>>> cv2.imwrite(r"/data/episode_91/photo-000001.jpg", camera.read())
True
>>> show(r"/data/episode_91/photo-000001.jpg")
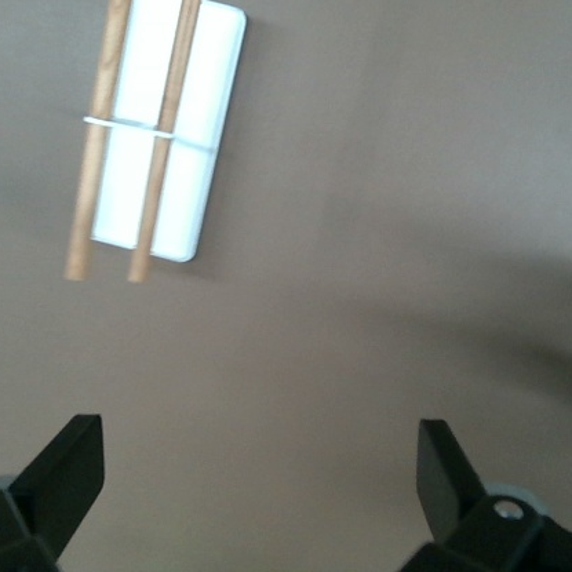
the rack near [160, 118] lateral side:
left
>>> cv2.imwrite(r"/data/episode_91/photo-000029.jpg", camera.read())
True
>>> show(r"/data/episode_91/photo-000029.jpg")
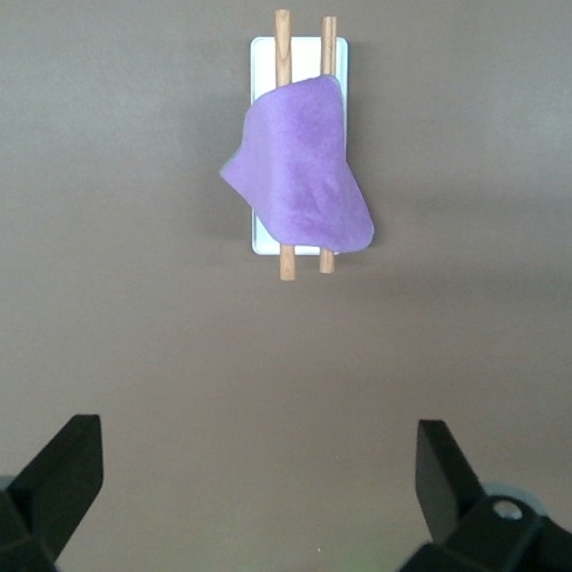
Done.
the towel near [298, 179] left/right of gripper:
right
